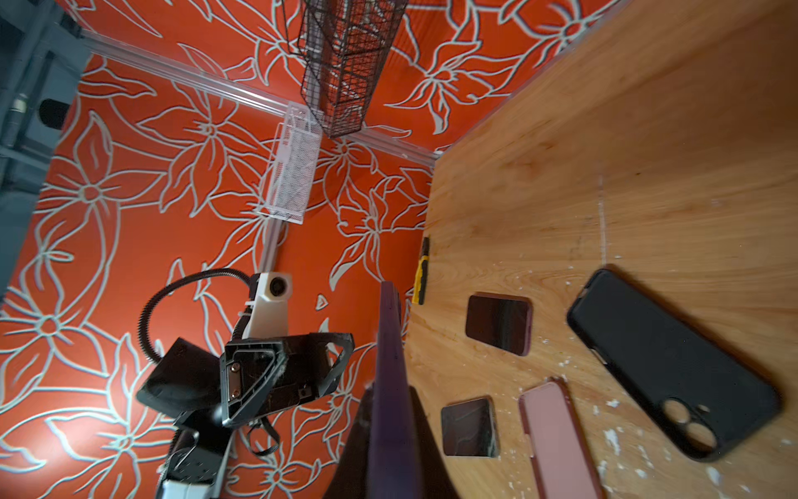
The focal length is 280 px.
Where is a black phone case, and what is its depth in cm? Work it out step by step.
Location: (661, 359)
Edge pixels: (640, 406), (694, 331)
Size in the image = √((694 - 640)² + (406 - 331)²) = 92 px
Real size ≈ 7.6 cm
Distance from the camera = focal length · real size / size in the image = 280 · 7.6 / 92 = 23.1 cm
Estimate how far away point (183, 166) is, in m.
0.730
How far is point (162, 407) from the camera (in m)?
0.299
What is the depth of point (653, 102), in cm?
29.2
